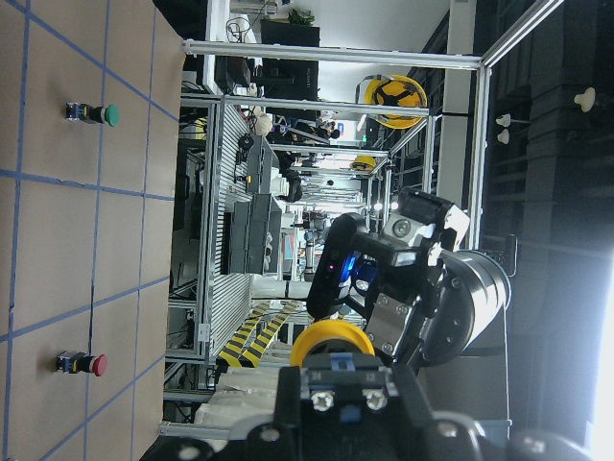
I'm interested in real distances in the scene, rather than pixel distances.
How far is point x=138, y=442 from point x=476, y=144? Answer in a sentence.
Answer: Point x=476, y=144 lies at a distance from point x=138, y=442 of about 126.8 centimeters.
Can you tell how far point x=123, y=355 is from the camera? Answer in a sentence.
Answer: From the look of it, point x=123, y=355 is 106.9 centimeters from the camera.
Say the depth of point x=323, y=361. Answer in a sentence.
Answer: From the lens, point x=323, y=361 is about 19.0 centimeters away.
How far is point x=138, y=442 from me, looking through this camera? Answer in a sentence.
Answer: From where the picture was taken, point x=138, y=442 is about 119.3 centimeters away.
